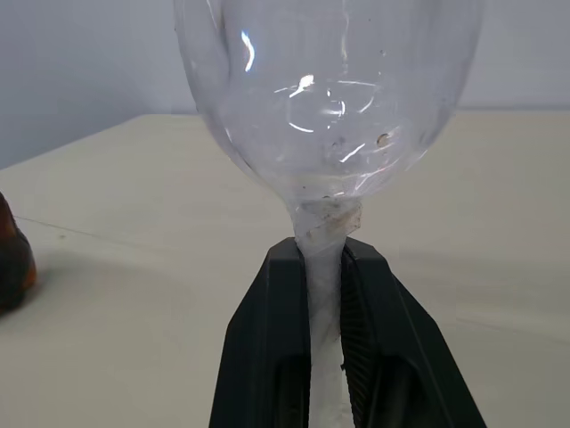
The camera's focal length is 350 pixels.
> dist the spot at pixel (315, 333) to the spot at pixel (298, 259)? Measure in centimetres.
About 2.0 cm.
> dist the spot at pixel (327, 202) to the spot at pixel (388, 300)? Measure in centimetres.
About 2.4 cm.
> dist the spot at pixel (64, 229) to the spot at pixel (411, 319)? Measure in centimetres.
About 33.9 cm.
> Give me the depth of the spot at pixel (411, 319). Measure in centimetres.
About 6.5 cm.
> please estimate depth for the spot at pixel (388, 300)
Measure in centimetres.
About 6.8 cm.
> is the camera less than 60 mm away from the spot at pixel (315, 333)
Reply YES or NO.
NO.
